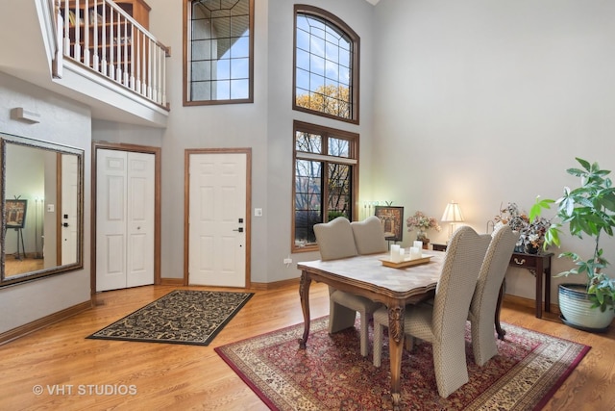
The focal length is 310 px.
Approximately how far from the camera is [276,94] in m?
4.53

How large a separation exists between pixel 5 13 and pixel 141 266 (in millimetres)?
3337

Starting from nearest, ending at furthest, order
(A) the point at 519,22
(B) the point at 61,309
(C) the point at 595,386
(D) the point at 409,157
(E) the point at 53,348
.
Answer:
(C) the point at 595,386 < (E) the point at 53,348 < (B) the point at 61,309 < (A) the point at 519,22 < (D) the point at 409,157

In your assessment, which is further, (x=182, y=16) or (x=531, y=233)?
(x=182, y=16)

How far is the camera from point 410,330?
2.12 meters

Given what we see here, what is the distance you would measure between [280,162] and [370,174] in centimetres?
194

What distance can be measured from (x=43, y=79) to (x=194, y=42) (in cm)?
239

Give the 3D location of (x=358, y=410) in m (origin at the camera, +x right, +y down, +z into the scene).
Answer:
(0.31, 1.25, 1.86)

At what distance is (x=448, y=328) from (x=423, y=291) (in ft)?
0.97

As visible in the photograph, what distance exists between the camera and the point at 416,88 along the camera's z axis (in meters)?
5.00

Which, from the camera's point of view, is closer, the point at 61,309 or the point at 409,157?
the point at 61,309

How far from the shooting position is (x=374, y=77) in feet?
18.7

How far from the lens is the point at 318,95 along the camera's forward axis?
524cm

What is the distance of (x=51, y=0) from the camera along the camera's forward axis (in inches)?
97.0

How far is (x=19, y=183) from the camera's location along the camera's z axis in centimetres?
295

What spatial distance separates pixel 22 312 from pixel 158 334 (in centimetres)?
128

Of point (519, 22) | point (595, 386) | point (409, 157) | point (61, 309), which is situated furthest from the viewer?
point (409, 157)

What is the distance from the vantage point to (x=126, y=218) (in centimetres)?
440

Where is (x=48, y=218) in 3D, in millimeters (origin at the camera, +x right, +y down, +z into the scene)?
(-2753, 143, 3250)

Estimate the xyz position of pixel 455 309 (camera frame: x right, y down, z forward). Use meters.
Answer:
(0.99, 0.69, 2.04)

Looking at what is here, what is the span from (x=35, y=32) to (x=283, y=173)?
9.89 feet

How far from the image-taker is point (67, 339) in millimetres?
2820
